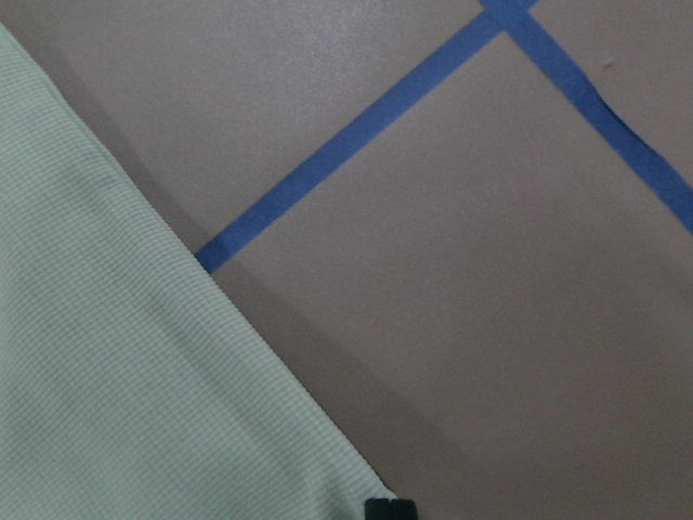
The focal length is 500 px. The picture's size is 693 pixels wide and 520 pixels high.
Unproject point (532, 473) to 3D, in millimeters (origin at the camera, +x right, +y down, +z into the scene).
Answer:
(60, 71, 164)

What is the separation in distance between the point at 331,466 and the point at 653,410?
4.11 inches

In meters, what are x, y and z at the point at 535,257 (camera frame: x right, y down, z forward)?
(0.063, 0.000, 0.169)

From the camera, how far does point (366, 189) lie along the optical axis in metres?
0.179

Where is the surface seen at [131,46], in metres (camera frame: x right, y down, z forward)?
(-0.086, -0.084, 0.198)

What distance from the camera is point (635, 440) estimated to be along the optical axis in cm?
16.0

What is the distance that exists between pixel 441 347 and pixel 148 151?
13.2cm

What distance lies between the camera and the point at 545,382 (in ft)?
0.543

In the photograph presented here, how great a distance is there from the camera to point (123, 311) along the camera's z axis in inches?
6.84

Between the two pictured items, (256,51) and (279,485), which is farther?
(256,51)

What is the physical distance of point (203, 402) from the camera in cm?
16.7

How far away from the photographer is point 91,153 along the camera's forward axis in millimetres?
188

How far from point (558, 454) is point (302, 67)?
16.1 cm

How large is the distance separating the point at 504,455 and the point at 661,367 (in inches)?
2.27

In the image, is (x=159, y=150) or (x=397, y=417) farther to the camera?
(x=159, y=150)

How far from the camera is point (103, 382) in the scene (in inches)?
6.71

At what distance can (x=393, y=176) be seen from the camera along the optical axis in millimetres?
178

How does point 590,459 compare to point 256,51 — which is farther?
point 256,51

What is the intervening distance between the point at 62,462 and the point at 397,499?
0.115 meters

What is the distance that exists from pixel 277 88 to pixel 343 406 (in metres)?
0.119

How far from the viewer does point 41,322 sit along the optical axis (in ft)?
0.570
